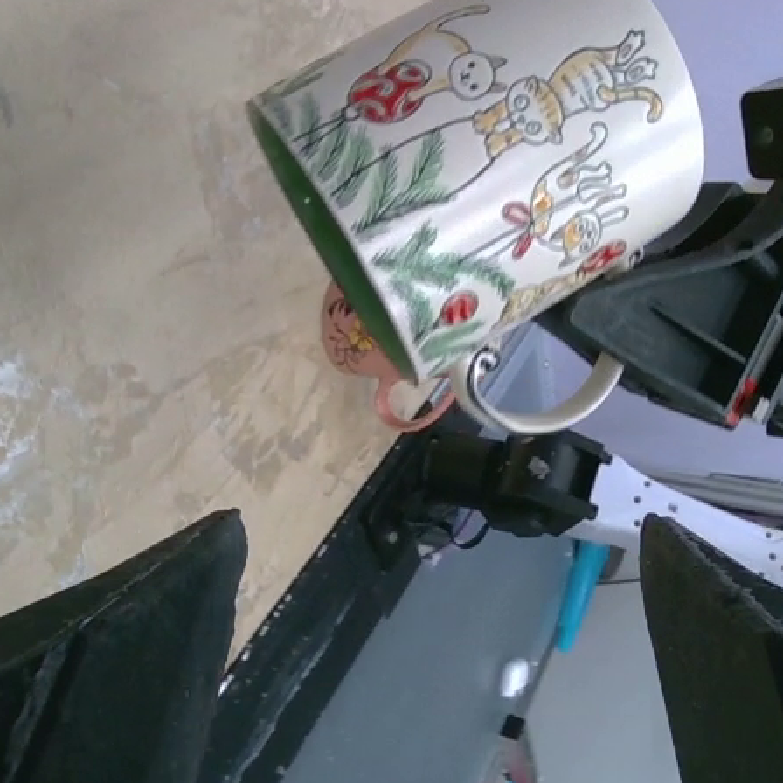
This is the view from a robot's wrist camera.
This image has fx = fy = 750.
1. If the pink mug near [353, 353] shifted slightly right in the frame, would the horizontal distance between the pink mug near [353, 353] and the cream ceramic mug near [483, 140] shrink?
yes
2. Moving the center of a region of interest from the cream ceramic mug near [483, 140] over to the pink mug near [353, 353], is the horizontal move to the left or right?
left
